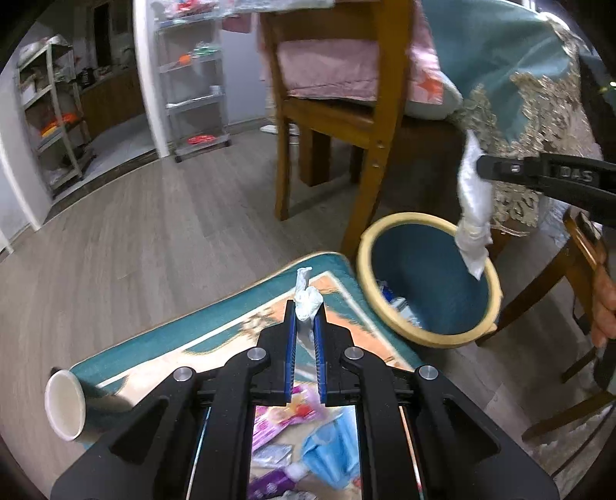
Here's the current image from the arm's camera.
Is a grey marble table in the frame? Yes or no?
No
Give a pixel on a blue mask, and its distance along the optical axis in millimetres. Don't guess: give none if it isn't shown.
(331, 453), 160 mm
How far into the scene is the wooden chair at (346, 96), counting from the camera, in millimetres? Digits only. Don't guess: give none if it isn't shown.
358
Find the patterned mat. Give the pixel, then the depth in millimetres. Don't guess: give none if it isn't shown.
(215, 327), 293 mm
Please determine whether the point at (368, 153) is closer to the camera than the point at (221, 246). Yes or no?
Yes
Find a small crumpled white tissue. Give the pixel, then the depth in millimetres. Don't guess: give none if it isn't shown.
(305, 296), 117 mm
